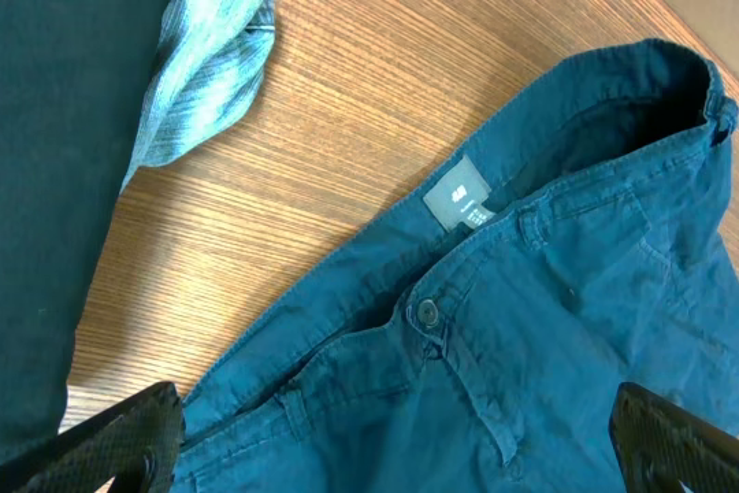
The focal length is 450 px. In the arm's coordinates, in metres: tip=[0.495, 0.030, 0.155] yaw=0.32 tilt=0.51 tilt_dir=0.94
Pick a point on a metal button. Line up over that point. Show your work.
Metal button: at (429, 312)
Spot straight below the gripper: (274, 260)
Offset right in the image ≈ 0.072 m
Offset up in the image ≈ -0.024 m
Image right, in the arm's axes = (cos(yaw), sin(yaw)) = (cos(0.32), sin(0.32)) = (0.949, 0.315)
Image up, in the arm's axes = (-sin(yaw), cos(yaw)) = (-0.315, 0.949)
Move = offset right · image right + offset up · image up = 0.072 · (0.949, 0.315) + (-0.024) · (-0.315, 0.949) = (0.076, 0.000) m
New position = tip + move = (0.495, 0.030) + (0.076, 0.000) = (0.571, 0.030) m
Length of the move = √(0.076² + 0.000²) = 0.076 m
Lined up to begin with (within 0.02 m)? 0.076 ≥ 0.02, so no
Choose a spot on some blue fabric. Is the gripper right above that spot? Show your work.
Blue fabric: at (218, 32)
Spot straight below the gripper: (274, 260)
Offset right in the image ≈ -0.026 m
Offset up in the image ≈ 0.103 m
Image right, in the arm's axes = (cos(yaw), sin(yaw)) = (cos(0.32), sin(0.32)) = (0.949, 0.315)
Image up, in the arm's axes = (-sin(yaw), cos(yaw)) = (-0.315, 0.949)
Move = offset right · image right + offset up · image up = -0.026 · (0.949, 0.315) + 0.103 · (-0.315, 0.949) = (-0.057, 0.090) m
New position = tip + move = (0.495, 0.030) + (-0.057, 0.090) = (0.438, 0.120) m
Length of the move = √((-0.057)² + 0.090²) = 0.107 m
Lined up (within 0.02 m)? 0.107 ≥ 0.02, so no
